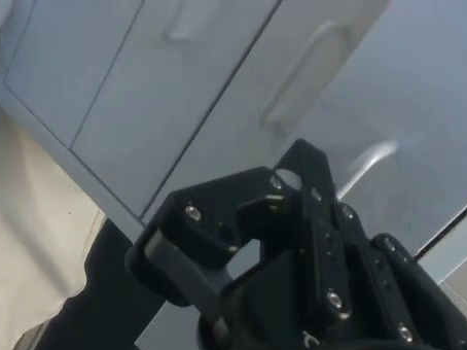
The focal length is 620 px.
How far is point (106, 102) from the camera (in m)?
0.434
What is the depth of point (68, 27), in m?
0.431
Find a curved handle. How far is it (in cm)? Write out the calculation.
Pixel: (328, 28)
Edges: (260, 119), (336, 21)
Span in the image = sqrt((336 - 260)**2 + (119 - 21)**2) = 124 px
Real span ~ 6.8 cm
Distance = focal length * real span / span in the image = 620 * 6.8 / 124 = 34.0 cm
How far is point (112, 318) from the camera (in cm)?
112.9
